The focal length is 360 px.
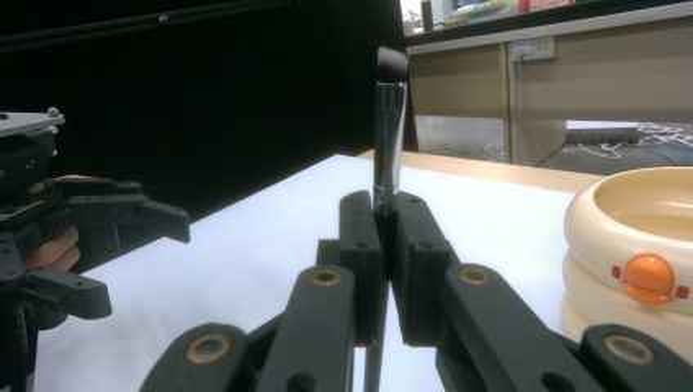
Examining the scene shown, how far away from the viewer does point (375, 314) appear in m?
0.08

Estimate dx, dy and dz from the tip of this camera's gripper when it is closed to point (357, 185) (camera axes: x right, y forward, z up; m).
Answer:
(0.007, 0.416, 0.022)

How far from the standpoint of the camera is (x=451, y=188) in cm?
45.3

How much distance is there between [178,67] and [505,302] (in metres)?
1.28

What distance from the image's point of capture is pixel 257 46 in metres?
1.28

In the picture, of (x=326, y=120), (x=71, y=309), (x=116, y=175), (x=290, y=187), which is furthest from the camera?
(x=326, y=120)

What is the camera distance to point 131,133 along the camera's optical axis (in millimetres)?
1073

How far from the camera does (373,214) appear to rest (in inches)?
3.95

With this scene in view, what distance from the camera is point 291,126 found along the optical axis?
4.602 ft

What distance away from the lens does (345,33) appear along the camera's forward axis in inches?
54.28

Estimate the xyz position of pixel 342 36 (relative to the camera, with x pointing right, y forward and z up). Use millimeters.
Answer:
(-16, 1426, 640)

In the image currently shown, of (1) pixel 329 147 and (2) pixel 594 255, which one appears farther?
(1) pixel 329 147

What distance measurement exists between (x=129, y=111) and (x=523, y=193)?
110.5 centimetres

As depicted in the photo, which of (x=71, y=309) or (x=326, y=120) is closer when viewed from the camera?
(x=71, y=309)

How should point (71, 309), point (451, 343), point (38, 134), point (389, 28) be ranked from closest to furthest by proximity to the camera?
point (451, 343)
point (71, 309)
point (38, 134)
point (389, 28)

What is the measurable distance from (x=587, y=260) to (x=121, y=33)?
1253mm

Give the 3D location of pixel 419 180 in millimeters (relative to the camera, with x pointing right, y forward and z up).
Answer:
(102, 496, 21)

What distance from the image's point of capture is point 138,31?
1051 mm

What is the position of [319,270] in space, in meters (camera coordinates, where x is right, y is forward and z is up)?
(-0.006, 0.076, -0.016)

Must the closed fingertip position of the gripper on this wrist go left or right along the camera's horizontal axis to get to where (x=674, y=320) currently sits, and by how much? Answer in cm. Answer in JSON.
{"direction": "right", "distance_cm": 13.7}

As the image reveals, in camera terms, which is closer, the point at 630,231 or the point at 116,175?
the point at 630,231

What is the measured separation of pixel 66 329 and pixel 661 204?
1.700ft

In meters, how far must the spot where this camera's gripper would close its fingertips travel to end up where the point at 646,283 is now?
0.13

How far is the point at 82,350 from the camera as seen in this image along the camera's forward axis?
330 millimetres

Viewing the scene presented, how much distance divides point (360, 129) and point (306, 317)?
1.54 m

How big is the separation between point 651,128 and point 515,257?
203.6 cm

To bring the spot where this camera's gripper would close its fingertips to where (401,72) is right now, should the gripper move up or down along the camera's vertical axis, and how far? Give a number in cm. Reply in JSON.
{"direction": "up", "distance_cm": 3.6}
